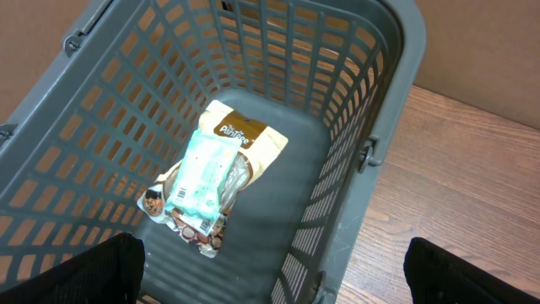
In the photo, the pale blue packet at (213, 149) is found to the left of the gripper.
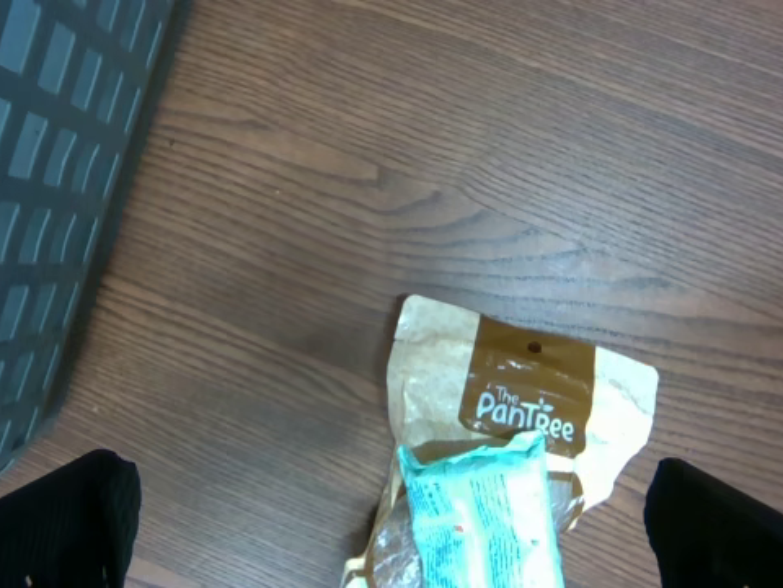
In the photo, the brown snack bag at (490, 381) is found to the right of the gripper.
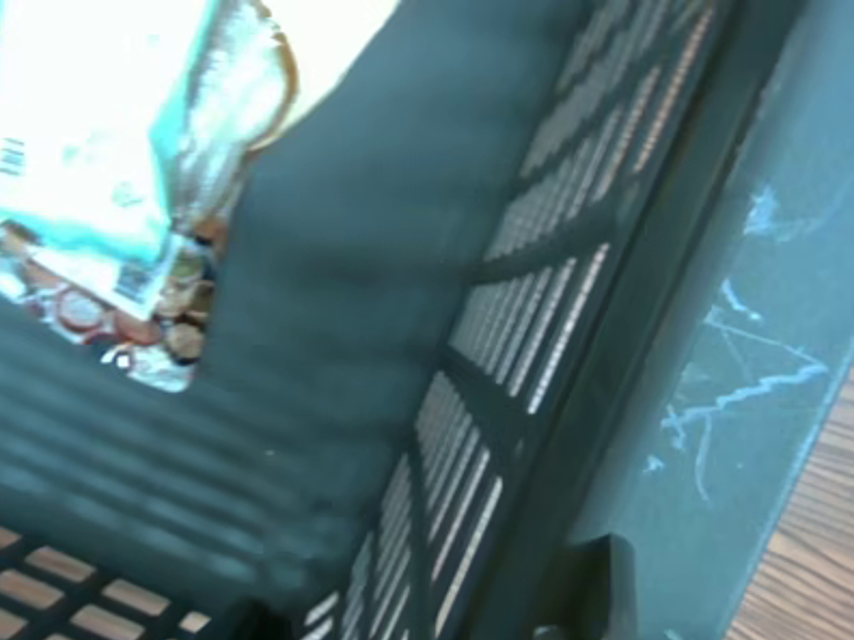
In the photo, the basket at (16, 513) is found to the left of the gripper.
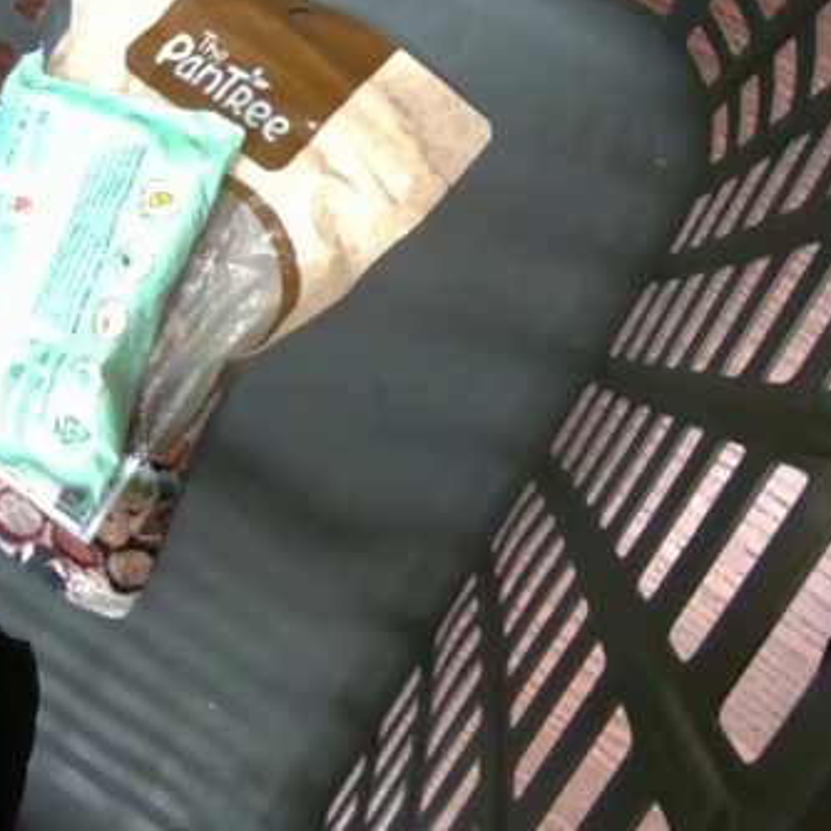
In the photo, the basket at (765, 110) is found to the right of the gripper.
